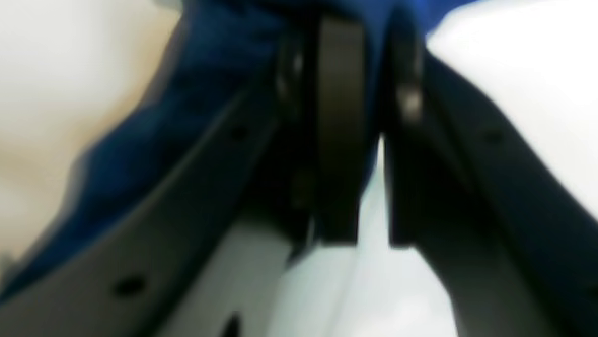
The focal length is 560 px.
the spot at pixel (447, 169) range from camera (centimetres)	7.9
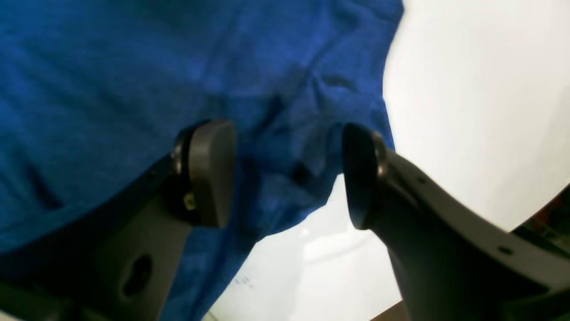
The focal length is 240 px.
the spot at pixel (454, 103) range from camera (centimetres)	18.4
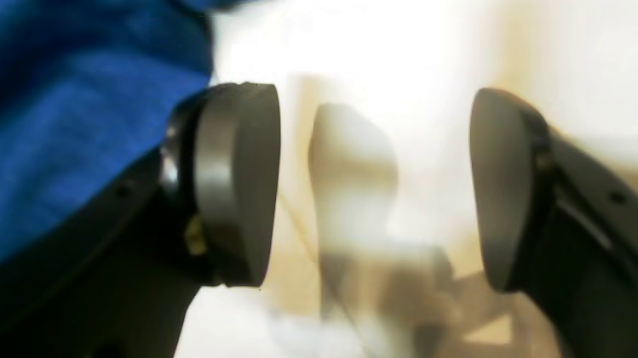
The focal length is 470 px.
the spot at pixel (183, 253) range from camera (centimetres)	9.1
